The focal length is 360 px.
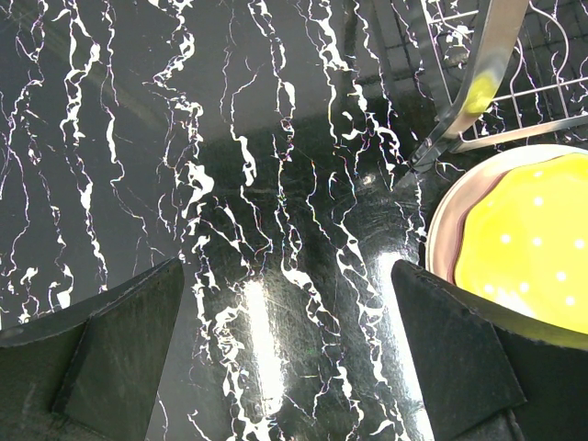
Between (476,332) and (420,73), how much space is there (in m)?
0.34

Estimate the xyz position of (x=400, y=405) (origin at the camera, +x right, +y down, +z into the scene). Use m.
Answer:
(0.097, 0.169, 0.330)

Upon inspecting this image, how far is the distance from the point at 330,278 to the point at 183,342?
0.520 feet

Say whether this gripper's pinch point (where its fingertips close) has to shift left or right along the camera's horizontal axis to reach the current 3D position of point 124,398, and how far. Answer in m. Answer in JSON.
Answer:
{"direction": "left", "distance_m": 0.045}

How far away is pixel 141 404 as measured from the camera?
10.8 cm

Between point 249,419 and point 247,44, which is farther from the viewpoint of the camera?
point 247,44

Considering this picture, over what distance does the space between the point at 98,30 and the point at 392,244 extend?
15.61 inches

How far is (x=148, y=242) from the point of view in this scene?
36.7 cm

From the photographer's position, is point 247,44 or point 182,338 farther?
point 247,44

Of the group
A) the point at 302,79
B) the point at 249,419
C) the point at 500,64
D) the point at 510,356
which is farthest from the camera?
the point at 302,79

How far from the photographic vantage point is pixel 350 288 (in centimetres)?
34.4

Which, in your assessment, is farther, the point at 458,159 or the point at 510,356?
the point at 458,159

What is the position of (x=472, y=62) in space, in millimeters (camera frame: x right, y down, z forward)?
(96, -87, 191)

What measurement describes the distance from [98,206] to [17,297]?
0.13 metres

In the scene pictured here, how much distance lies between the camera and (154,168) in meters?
0.37

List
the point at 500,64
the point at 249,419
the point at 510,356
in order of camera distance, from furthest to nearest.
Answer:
the point at 249,419, the point at 500,64, the point at 510,356

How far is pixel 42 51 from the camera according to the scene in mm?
401

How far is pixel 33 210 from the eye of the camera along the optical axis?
38.2 cm

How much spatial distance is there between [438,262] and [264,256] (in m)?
0.16

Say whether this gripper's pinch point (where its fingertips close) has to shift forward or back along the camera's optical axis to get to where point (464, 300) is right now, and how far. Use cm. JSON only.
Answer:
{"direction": "back", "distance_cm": 4.9}

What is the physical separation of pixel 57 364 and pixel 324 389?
30.6cm

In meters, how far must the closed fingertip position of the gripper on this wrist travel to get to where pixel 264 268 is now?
0.21

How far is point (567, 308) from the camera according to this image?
282mm

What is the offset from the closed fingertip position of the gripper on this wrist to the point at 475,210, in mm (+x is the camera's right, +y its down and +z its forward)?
(144, -30, 131)

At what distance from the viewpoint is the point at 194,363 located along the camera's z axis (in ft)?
1.15

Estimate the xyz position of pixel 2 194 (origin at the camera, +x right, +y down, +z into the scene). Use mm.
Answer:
(-321, -32, 388)

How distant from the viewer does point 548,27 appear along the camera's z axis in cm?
35.1
